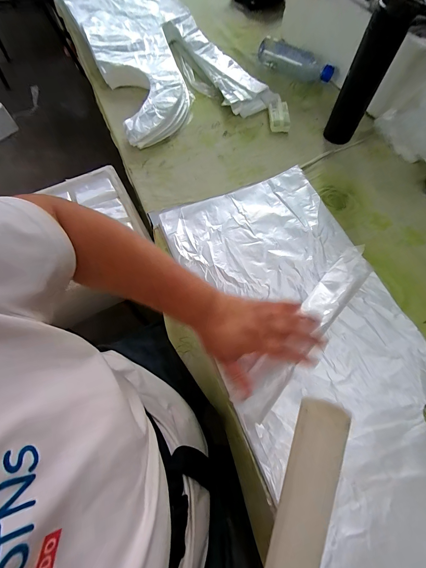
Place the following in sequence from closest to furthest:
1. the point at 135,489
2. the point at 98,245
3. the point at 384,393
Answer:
the point at 135,489
the point at 98,245
the point at 384,393

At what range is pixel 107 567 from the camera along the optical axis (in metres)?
0.182

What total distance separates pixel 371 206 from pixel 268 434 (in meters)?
0.459

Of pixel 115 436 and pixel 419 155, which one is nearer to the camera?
pixel 115 436

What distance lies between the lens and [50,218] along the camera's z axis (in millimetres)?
274

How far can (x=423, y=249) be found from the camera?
1.462 ft

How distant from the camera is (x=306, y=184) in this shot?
0.499m

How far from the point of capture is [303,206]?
0.480m

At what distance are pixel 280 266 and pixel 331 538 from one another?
0.352 metres

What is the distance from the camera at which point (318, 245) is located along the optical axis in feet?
1.459

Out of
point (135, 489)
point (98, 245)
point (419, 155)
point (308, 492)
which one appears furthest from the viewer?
point (419, 155)

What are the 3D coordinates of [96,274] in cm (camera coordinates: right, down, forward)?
(-13.8, -1.2, 30.9)

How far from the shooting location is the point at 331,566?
27.7 centimetres

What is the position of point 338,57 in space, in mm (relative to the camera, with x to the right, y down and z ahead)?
(314, -562, 601)

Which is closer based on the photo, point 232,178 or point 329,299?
point 329,299

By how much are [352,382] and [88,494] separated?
33.3 cm

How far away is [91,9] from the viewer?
0.772 metres

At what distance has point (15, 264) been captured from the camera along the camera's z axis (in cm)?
22.4

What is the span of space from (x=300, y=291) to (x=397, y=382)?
0.604ft

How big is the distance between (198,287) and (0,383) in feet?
0.674

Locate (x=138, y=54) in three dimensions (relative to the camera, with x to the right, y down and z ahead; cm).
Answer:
(-19.0, -59.7, 65.5)

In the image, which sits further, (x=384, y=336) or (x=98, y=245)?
(x=384, y=336)

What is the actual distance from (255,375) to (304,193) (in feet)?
1.183
